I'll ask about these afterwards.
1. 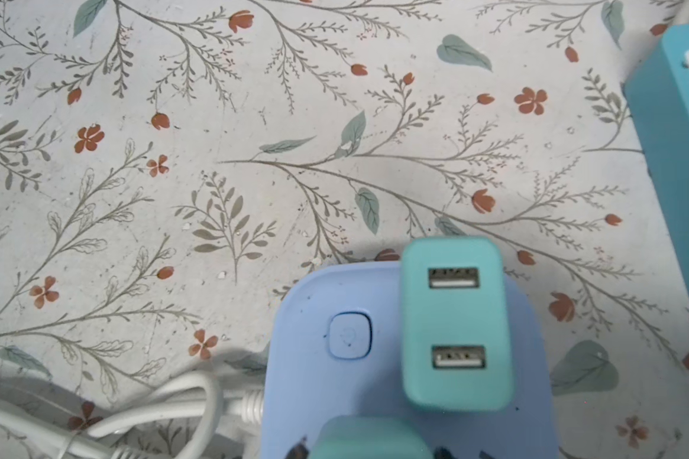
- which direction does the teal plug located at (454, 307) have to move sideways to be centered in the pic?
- left
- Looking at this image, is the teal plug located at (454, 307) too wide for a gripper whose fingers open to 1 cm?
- yes
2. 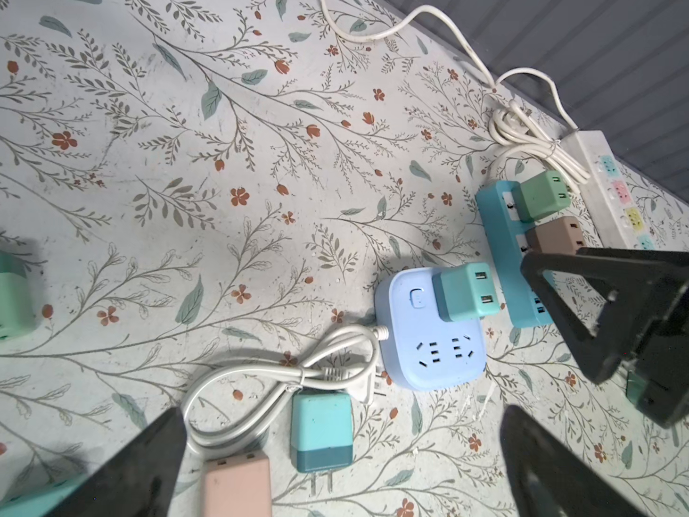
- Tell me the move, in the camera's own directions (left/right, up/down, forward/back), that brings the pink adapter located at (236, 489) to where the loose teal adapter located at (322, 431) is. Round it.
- right: 5 cm / up: 2 cm / forward: 3 cm
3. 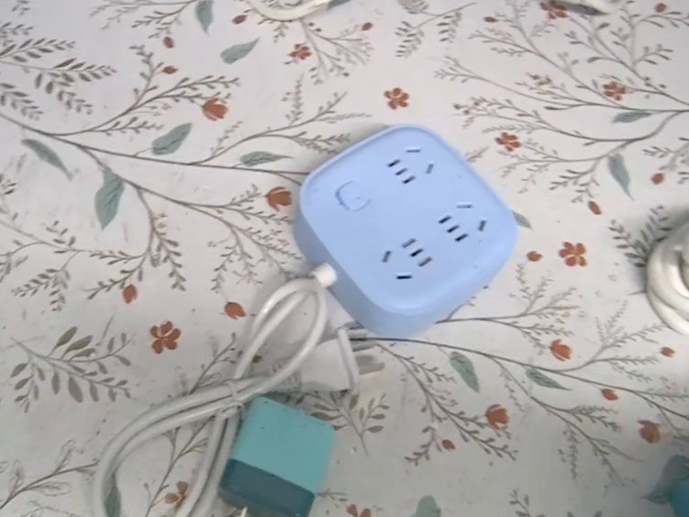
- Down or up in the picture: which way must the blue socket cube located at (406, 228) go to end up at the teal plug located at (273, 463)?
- down
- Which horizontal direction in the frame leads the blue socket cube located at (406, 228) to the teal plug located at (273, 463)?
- left
